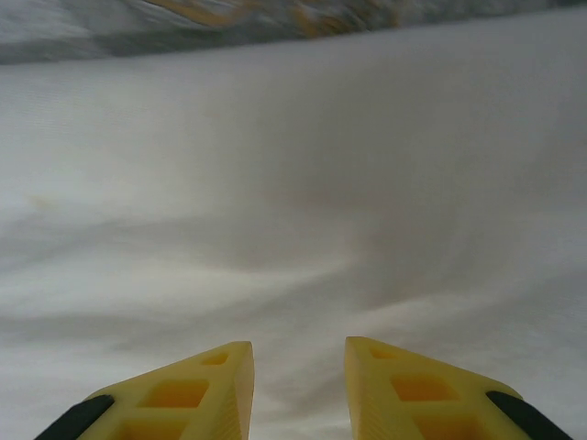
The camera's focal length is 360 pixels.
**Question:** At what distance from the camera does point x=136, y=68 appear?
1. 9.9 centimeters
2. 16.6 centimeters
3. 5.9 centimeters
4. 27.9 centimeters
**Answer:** 1

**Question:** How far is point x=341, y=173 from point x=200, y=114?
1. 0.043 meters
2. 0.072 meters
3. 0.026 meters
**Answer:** 1

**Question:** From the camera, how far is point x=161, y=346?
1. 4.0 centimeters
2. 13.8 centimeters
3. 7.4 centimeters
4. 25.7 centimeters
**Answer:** 2

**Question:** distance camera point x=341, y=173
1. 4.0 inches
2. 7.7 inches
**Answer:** 1

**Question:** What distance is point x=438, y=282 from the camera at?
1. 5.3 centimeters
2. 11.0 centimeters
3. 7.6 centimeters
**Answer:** 2

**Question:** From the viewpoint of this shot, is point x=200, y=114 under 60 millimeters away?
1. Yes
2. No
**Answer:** 2

